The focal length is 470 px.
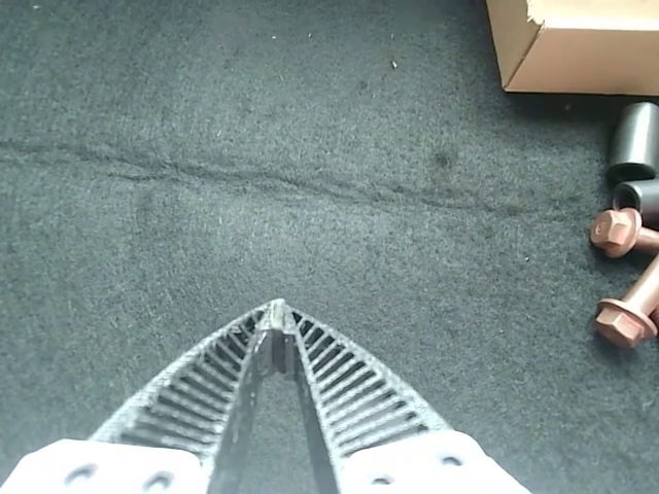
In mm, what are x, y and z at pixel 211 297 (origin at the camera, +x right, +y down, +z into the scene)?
(-39, 21, 170)

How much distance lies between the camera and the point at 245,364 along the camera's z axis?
10.0 cm

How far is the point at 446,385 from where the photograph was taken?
0.537 ft

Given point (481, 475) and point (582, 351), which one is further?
point (582, 351)

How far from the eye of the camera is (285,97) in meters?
0.21

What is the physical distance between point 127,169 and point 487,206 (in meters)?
0.15

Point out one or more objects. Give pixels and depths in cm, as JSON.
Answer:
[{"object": "black cloth", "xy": [258, 154], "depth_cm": 19.4}]

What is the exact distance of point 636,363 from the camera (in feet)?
0.56

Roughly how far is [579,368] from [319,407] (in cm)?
12.5

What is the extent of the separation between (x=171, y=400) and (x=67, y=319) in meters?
0.10

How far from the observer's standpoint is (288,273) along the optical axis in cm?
17.5

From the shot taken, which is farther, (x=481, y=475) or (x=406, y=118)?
(x=406, y=118)

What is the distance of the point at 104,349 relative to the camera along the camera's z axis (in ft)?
0.53

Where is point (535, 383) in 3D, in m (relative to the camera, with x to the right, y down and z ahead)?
(0.077, 0.050, 0.166)

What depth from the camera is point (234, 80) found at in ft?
0.68

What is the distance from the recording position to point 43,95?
198 mm

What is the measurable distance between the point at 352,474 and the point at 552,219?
0.16m
